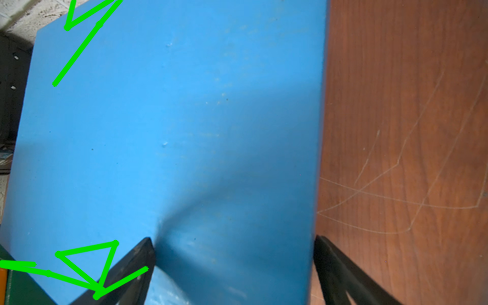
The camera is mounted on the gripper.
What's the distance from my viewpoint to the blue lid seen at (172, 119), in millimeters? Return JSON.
{"value_mm": 99}
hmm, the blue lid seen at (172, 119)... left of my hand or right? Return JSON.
{"value": "left"}
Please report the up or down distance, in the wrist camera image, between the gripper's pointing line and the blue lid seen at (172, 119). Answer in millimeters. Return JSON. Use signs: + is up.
{"up_mm": 59}
